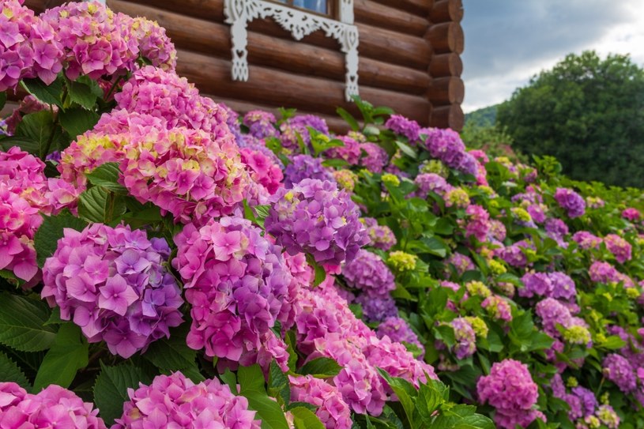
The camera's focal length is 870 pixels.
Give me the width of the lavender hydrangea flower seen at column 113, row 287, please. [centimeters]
16.1 centimeters
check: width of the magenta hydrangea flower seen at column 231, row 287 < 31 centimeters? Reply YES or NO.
YES
